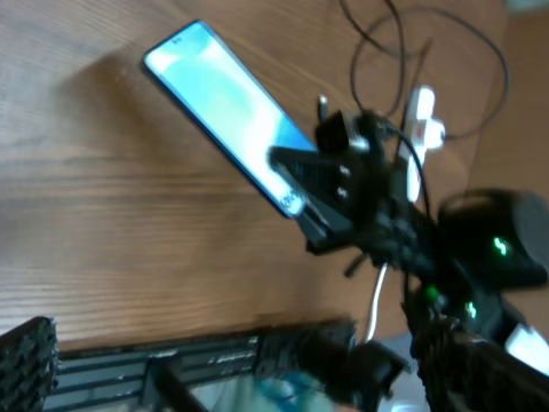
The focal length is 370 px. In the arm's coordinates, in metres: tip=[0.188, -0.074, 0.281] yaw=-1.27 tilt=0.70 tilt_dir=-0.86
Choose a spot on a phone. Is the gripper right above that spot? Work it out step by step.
Phone: at (193, 64)
Going straight down, the gripper lands at: (20, 191)
Offset right in the picture ~ 0.101 m
Offset up in the picture ~ 0.100 m
Picture right, in the arm's axes = (cos(yaw), sin(yaw)) = (cos(-1.27), sin(-1.27)) = (0.296, -0.955)
Picture up, in the arm's axes = (-sin(yaw), cos(yaw)) = (0.955, 0.296)
Move = offset right * picture right + offset up * picture up = 0.101 * (0.296, -0.955) + 0.100 * (0.955, 0.296) = (0.125, -0.067) m
Target = tip + move = (0.188, -0.074) + (0.125, -0.067) = (0.313, -0.141) m
Length of the move = sqrt(0.125**2 + (-0.067)**2) = 0.142 m
Lined up (within 0.02 m)? 0.142 >= 0.02, so no
